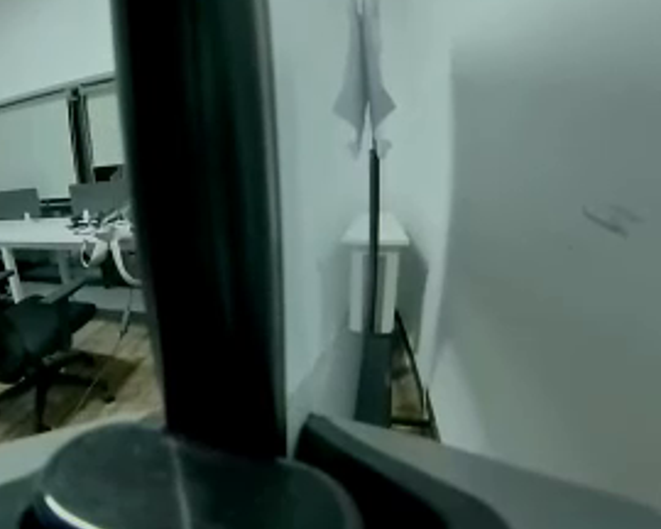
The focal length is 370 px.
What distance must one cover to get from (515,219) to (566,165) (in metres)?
0.198

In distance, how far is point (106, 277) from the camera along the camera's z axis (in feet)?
5.966

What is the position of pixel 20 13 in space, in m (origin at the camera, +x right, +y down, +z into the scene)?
(-2.096, -1.796, 1.659)

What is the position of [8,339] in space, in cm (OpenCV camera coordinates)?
(-125.8, 32.6, 110.2)

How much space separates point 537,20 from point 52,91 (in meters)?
2.755

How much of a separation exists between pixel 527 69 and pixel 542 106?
3.24 inches

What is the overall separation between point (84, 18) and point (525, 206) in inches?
106.58

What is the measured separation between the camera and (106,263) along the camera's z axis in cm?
175.8

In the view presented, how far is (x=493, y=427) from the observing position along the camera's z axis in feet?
2.645

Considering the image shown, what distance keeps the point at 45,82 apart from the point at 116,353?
6.473 feet

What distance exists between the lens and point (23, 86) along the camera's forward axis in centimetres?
185.4

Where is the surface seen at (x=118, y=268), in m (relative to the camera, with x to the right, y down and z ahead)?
(-1.117, 0.031, 1.738)

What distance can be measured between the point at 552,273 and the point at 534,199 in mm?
135

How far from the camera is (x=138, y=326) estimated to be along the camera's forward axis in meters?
2.391

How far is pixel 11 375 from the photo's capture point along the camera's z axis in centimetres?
112.7

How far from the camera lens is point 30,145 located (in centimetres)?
202.4

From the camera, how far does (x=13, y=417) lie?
1.339 metres

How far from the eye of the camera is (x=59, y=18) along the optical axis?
1737mm
